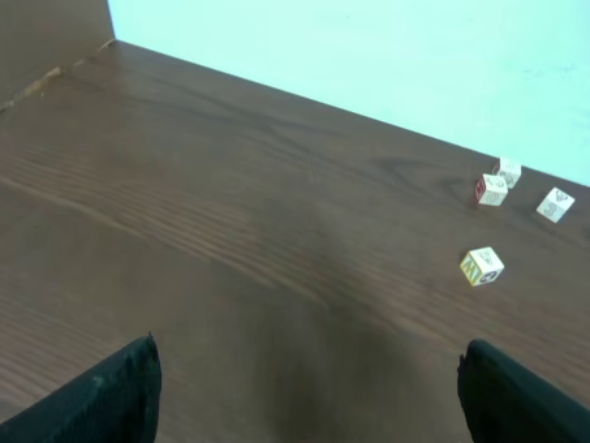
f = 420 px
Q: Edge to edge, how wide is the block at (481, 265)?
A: 3.9 cm, roughly.
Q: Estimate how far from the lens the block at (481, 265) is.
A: Close to 47.1 cm.
